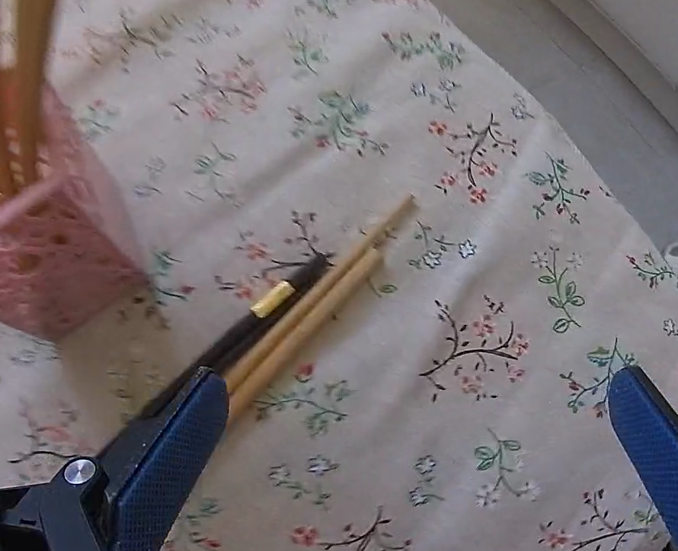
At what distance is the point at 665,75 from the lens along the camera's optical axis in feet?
1.675

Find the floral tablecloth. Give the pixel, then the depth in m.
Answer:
[391, 172], 0.238 m

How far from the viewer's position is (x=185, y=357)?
0.675 ft

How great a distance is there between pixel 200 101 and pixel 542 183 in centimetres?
19.8

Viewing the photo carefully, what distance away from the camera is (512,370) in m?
0.210

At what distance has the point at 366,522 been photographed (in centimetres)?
18.6

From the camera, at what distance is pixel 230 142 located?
0.788 feet

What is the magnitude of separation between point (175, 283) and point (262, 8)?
18.9 cm

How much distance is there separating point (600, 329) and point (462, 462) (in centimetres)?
10.0

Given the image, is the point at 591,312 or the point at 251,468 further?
the point at 591,312

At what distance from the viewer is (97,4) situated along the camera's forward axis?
265mm

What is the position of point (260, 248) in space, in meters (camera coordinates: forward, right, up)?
(0.223, -0.037, 0.013)

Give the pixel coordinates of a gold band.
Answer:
(277, 300)

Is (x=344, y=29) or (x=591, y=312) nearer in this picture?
(x=591, y=312)

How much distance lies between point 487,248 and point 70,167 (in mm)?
189

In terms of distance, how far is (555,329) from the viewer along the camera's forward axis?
216 millimetres

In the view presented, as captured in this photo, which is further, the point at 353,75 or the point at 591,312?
the point at 353,75

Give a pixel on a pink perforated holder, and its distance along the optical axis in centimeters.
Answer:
(33, 248), 14.0 centimeters

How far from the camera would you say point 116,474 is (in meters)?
0.074

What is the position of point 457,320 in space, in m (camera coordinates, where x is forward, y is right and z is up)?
(0.216, 0.055, -0.021)
